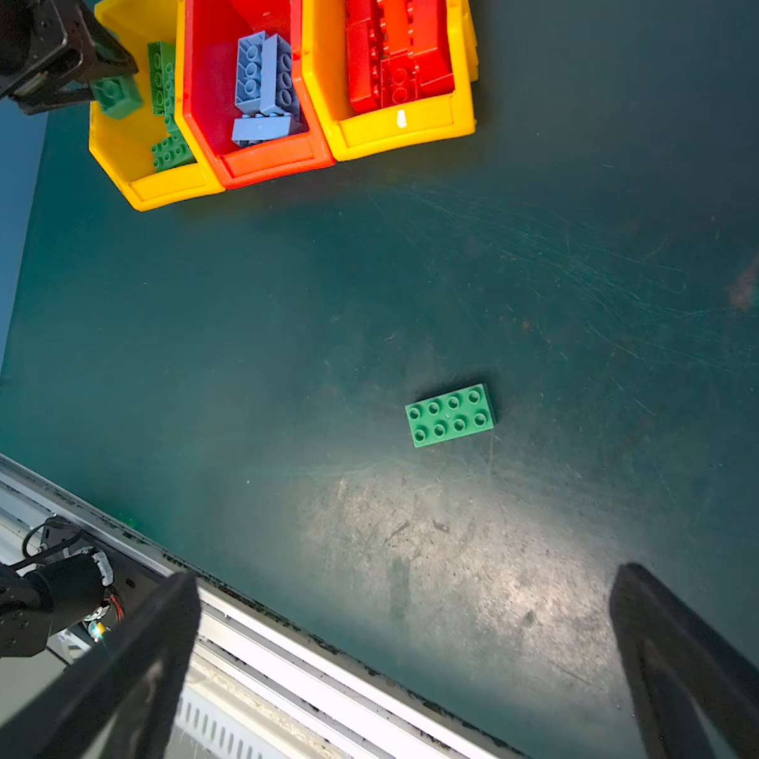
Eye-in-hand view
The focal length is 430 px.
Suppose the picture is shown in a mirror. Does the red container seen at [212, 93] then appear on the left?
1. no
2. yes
1
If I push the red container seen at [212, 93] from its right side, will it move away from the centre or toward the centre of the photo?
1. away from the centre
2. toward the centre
1
